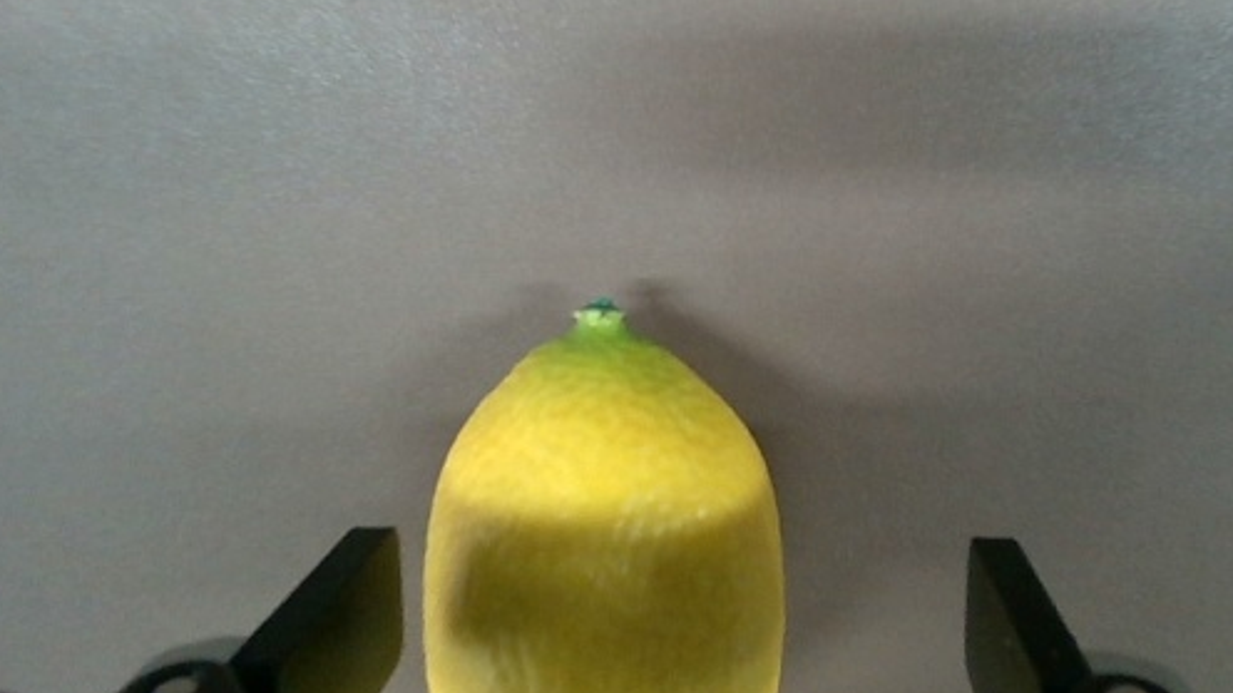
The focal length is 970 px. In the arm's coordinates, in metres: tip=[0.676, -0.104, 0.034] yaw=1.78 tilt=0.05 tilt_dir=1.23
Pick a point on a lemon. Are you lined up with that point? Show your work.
Lemon: at (602, 562)
Where the gripper would land: (685, 583)
Offset right in the image ≈ -0.013 m
Offset up in the image ≈ 0.013 m
Image right, in the arm's axes = (cos(yaw), sin(yaw)) = (cos(1.78), sin(1.78)) = (-0.208, 0.978)
Image up, in the arm's axes = (-sin(yaw), cos(yaw)) = (-0.978, -0.208)
Move = offset right × image right + offset up × image up = -0.013 × (-0.208, 0.978) + 0.013 × (-0.978, -0.208) = (-0.010, -0.015) m
Goal = tip + move = (0.676, -0.104) + (-0.010, -0.015) = (0.666, -0.119) m
Length of the move = √((-0.010)² + (-0.015)²) = 0.018 m
Lined up (within 0.02 m)? 0.018 < 0.02, so yes
